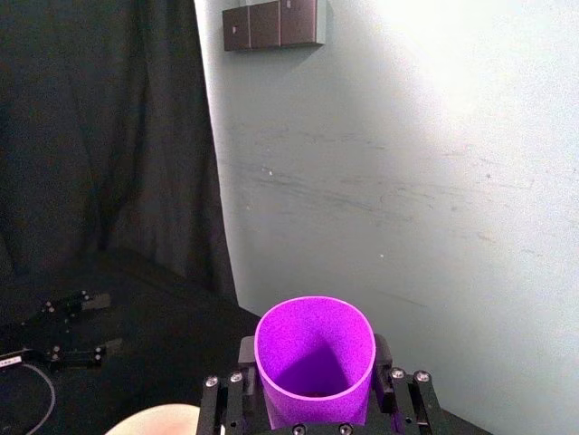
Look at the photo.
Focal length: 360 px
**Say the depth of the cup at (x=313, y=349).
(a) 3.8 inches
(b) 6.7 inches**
b

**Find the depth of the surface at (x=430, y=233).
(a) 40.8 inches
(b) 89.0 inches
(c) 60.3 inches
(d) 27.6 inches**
d

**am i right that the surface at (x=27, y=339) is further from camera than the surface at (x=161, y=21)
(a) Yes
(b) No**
b

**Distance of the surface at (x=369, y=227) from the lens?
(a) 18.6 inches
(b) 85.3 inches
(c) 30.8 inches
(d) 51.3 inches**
c

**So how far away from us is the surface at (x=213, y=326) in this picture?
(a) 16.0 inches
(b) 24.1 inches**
b

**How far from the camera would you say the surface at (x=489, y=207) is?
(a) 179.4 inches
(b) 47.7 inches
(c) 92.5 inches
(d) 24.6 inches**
d

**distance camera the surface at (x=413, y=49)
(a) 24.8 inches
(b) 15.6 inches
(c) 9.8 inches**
a

